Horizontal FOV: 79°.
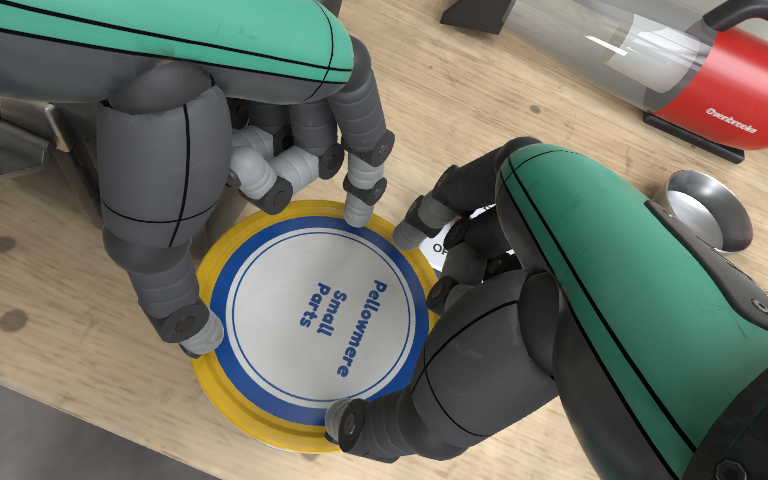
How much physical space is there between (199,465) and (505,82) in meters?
0.441

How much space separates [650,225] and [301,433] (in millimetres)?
144

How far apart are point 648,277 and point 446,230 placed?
0.851 ft

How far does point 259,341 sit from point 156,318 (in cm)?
5.3

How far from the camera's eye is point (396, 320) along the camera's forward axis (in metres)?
0.213

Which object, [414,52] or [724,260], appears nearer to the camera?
[724,260]

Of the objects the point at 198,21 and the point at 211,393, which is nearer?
the point at 198,21

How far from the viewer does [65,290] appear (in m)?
0.288

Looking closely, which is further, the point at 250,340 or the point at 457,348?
the point at 250,340

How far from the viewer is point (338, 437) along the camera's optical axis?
0.503 ft

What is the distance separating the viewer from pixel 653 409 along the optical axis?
0.068 meters

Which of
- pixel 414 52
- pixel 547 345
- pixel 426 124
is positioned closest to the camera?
pixel 547 345

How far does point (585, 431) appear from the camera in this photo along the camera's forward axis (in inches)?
3.11

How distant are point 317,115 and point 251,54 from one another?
2.43 inches

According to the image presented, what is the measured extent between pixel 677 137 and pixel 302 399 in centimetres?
52.1

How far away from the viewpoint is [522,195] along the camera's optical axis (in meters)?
0.115

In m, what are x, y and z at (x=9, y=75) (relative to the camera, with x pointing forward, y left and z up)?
(0.082, 0.066, 0.029)

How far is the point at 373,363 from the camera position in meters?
0.201

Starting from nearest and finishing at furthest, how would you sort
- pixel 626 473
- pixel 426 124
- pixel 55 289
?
pixel 626 473 → pixel 55 289 → pixel 426 124

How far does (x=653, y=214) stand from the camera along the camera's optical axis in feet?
0.328

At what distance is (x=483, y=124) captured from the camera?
17.91 inches

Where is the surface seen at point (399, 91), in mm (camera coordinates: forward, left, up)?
(448, -15, 142)

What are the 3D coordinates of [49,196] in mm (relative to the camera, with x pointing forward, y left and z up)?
(309, 222, 29)
